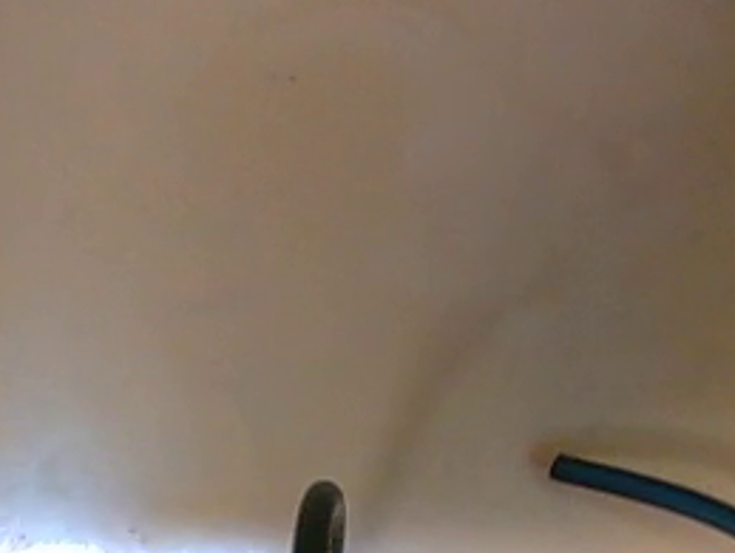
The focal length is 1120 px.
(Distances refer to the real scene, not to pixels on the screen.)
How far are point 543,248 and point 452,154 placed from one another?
14 mm

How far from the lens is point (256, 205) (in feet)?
0.394

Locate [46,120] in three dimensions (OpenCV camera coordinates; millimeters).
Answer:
(-34, -16, 117)

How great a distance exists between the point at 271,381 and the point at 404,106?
0.033 meters

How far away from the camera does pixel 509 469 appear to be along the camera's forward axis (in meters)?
0.127

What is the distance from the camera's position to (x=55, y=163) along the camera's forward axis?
118 millimetres

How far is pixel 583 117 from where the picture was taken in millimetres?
121

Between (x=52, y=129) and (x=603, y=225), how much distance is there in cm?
6.0

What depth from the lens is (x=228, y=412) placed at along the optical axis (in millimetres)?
124

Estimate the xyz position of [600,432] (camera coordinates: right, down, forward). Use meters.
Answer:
(0.026, 0.018, 0.127)

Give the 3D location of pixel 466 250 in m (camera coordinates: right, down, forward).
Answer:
(0.011, -0.003, 0.123)

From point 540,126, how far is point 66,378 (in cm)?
5.9

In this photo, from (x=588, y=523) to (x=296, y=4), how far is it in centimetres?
6.7

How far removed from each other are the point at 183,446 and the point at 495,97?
0.051 m

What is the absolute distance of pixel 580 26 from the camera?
12.0 centimetres

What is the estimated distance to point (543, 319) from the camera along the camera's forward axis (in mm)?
124

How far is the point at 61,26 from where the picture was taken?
11.6 cm

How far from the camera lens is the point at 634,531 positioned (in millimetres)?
129
